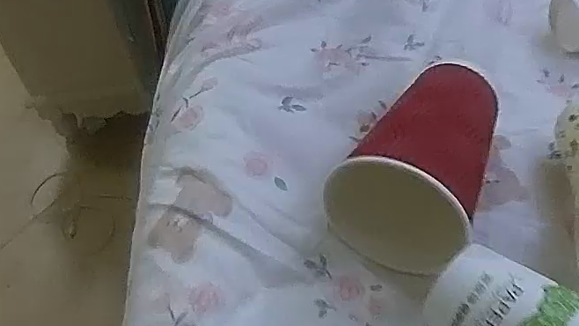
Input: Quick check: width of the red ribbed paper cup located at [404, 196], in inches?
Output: approximately 2.8 inches
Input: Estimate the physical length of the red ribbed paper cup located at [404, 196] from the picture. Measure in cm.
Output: approximately 13.1 centimeters
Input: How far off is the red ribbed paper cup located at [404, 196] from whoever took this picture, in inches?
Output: approximately 10.9 inches
